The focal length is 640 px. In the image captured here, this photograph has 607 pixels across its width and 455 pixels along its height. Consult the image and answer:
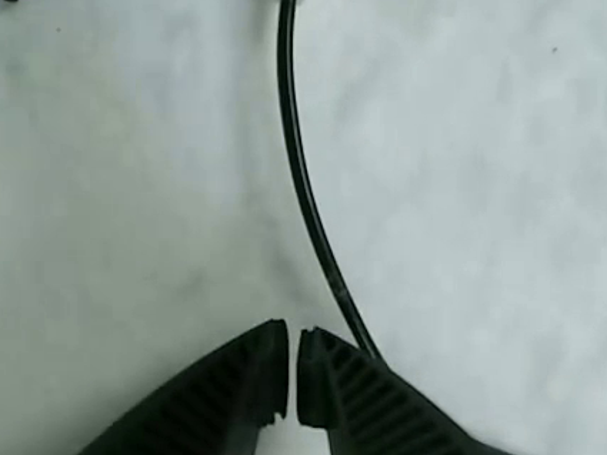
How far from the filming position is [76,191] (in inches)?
5.62

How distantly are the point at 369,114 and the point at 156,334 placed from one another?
0.220 ft

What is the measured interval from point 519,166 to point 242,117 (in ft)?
0.207

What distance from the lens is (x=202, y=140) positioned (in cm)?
14.5

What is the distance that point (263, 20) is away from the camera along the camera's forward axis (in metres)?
0.149

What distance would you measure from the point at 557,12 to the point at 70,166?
0.378 ft

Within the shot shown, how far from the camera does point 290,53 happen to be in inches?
5.65

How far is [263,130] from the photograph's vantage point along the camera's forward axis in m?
0.145

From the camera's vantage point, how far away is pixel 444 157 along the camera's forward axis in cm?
14.4

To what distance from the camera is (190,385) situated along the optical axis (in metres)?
0.113

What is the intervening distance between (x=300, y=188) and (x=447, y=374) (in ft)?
0.168

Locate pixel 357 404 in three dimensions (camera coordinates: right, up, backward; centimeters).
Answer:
(0.9, -3.0, -10.7)

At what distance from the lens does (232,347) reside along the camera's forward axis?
12.4cm

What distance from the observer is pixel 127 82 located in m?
0.147

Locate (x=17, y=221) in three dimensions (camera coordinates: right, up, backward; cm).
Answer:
(-6.1, 0.1, -14.2)

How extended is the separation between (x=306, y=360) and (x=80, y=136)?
7.1cm

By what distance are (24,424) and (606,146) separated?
0.459ft

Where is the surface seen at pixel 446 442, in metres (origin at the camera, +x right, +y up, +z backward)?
(0.022, -0.033, -0.097)
